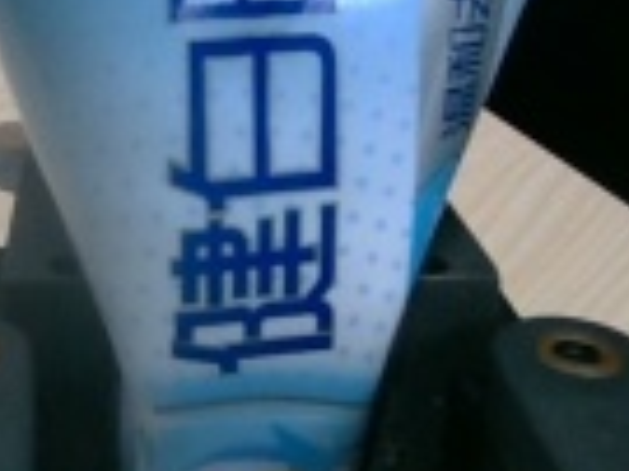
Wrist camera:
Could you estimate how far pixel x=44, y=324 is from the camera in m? 0.076 m
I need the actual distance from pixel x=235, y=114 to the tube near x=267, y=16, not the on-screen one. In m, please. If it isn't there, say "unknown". 0.007 m
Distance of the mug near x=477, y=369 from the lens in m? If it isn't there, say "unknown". unknown
